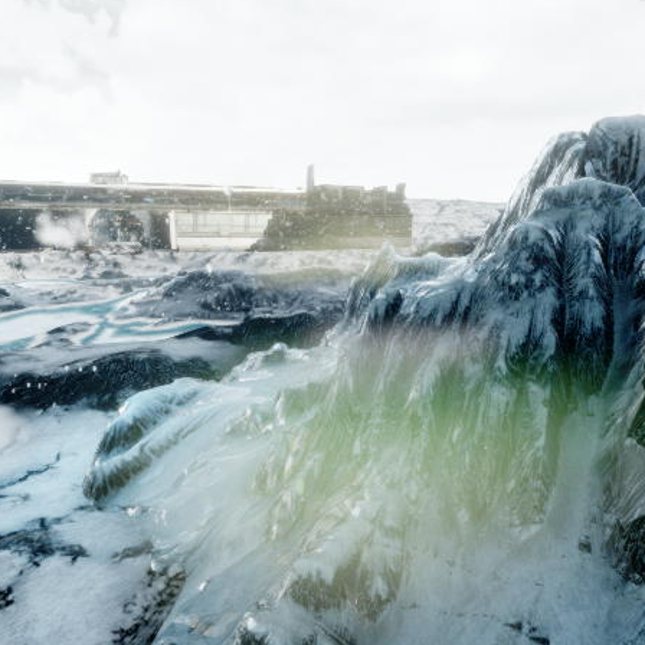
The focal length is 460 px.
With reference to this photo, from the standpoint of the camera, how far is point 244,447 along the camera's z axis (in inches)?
261

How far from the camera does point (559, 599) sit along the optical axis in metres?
2.81

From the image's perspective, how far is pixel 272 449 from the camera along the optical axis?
5.74 meters

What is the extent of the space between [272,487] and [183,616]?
55.7 inches

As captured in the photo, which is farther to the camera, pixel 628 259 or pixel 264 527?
pixel 264 527

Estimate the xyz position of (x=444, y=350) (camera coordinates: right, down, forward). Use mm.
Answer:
(1097, 244, 4044)

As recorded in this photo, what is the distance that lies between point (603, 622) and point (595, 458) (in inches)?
39.4

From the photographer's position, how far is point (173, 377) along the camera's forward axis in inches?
417

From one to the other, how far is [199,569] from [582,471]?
390cm

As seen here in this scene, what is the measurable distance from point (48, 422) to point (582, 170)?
32.5 feet

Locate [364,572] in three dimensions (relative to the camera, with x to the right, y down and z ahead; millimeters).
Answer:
(315, 1751, 3319)

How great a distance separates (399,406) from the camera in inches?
161

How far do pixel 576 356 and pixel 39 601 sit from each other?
5497 millimetres

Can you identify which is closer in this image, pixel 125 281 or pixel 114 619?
pixel 114 619

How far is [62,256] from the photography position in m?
29.0

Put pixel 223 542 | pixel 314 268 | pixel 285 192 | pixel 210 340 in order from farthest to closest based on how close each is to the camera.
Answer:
pixel 285 192
pixel 314 268
pixel 210 340
pixel 223 542

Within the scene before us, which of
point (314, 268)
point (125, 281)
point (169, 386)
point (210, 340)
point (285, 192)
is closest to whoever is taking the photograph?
point (169, 386)

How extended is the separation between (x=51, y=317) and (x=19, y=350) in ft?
21.9

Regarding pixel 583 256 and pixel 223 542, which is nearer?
pixel 583 256

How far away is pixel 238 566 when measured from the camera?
4751 millimetres

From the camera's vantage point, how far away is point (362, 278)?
9025 millimetres

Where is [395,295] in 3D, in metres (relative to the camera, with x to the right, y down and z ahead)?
(0.77, -0.28, 4.72)

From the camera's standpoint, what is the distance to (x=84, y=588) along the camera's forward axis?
4961mm
